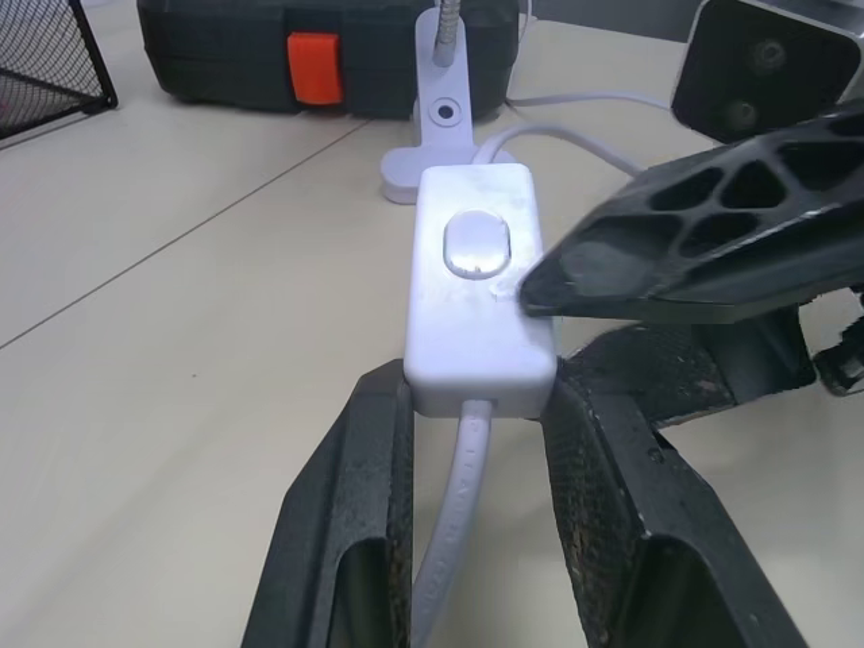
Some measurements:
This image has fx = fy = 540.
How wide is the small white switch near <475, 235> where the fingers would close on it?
0.012 m.
